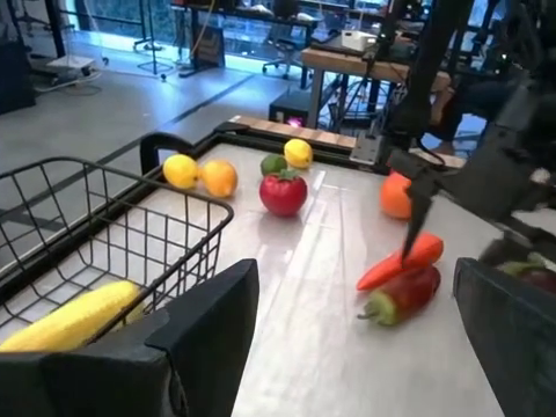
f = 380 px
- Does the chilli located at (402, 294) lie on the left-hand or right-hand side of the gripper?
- Right
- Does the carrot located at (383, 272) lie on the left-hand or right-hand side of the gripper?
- Right
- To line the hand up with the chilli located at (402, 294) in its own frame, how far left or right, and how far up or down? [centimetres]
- Right by 7.7 centimetres and down by 17.1 centimetres
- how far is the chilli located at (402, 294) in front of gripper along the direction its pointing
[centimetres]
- 26.1 centimetres
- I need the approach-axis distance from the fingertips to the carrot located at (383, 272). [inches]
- 11.8 inches
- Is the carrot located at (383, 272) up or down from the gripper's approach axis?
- Down
